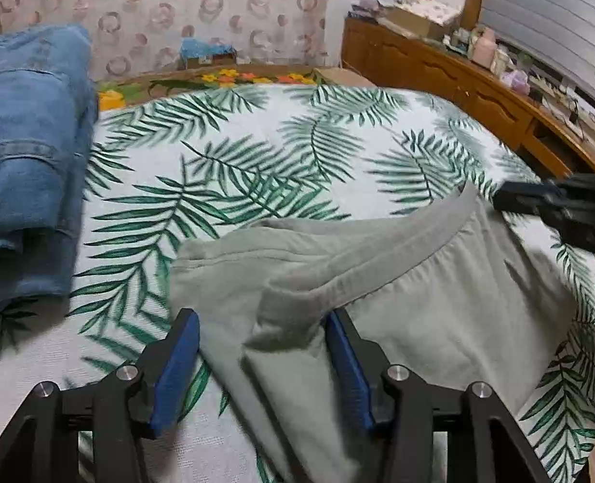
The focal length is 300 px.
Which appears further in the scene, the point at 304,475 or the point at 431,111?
the point at 431,111

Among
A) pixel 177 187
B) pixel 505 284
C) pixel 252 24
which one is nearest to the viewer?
pixel 505 284

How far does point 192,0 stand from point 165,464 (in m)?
1.990

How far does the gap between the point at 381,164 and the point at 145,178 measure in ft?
0.601

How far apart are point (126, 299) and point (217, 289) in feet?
0.159

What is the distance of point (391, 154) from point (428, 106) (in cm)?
18.9

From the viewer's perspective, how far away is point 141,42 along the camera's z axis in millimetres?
1308

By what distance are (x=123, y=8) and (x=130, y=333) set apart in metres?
1.922

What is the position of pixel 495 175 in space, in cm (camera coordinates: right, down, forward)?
(21.8, -7.1, 26.8)

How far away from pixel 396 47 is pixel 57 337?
1915 mm

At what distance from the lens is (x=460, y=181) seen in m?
0.241

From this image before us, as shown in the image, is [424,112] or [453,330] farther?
[424,112]

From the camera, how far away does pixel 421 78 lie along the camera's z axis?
4.460ft

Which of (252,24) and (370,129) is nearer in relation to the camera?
(370,129)

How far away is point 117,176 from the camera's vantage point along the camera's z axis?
188 millimetres

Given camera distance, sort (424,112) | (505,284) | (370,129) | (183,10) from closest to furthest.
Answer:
(505,284)
(370,129)
(424,112)
(183,10)

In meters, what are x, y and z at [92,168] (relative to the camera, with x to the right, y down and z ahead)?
(-0.160, -0.059, 0.190)

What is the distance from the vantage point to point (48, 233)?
10.5cm

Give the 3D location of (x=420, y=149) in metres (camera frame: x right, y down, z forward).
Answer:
(0.123, -0.089, 0.266)

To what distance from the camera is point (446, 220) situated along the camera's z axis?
16.7cm

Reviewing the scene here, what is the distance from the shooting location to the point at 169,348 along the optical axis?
0.084 m

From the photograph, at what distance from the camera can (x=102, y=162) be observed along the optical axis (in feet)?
0.647

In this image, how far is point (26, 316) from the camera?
0.106 m
